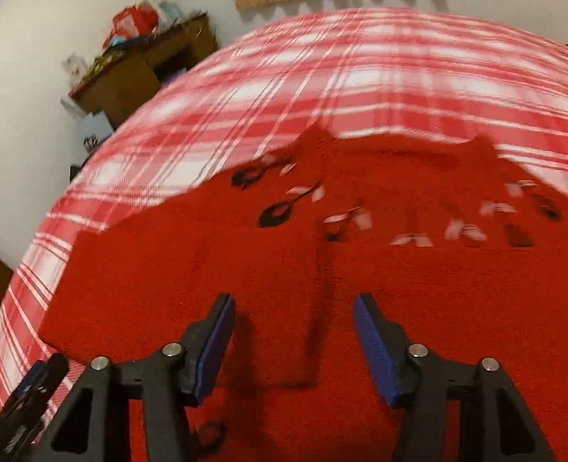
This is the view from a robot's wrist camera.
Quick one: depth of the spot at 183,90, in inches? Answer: 17.2 in
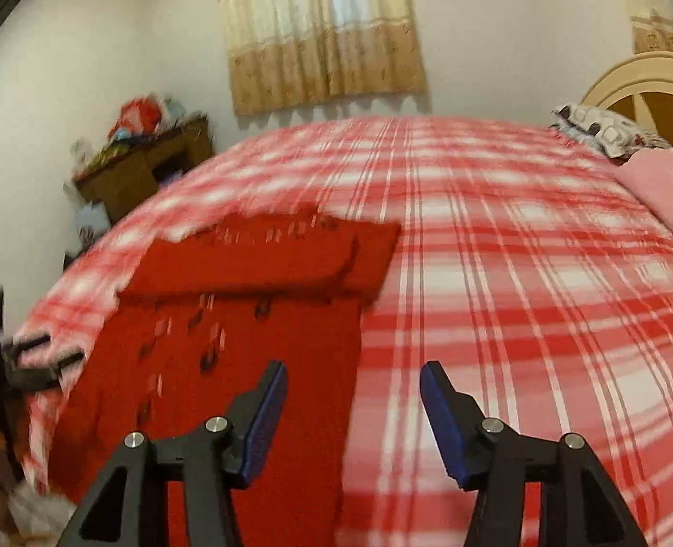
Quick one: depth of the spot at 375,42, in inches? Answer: 62.5 in
